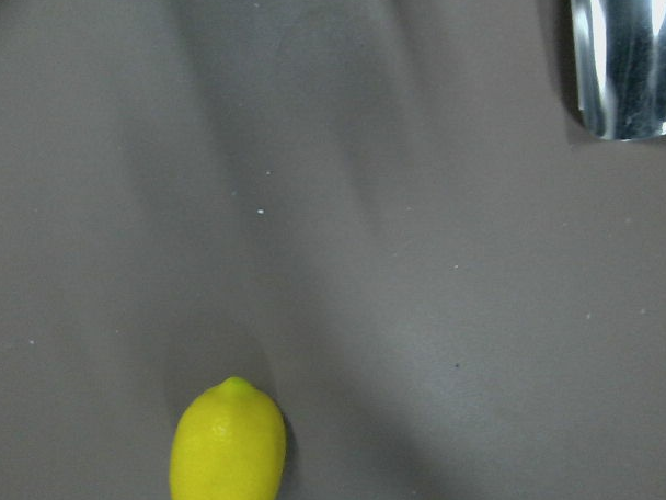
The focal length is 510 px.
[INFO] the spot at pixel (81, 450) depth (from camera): 32.3 cm
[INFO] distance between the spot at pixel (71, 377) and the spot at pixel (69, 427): 3.3 cm
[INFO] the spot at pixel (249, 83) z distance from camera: 29.5 cm
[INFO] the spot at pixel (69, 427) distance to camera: 32.1 cm
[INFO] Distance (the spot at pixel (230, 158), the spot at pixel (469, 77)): 14.6 cm
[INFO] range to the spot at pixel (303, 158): 29.8 cm
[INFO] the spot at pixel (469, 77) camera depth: 29.0 cm
